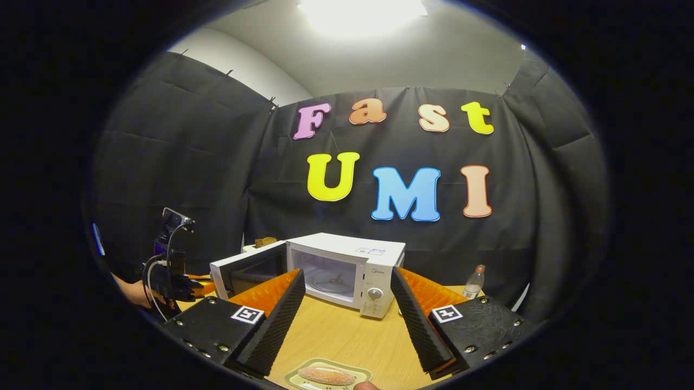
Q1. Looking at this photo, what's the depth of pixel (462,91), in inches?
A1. Around 30.1 in.

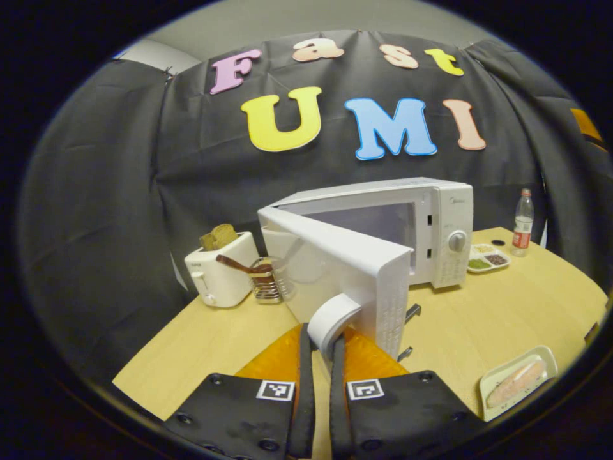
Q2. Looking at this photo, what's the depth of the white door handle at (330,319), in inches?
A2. Around 4.6 in.

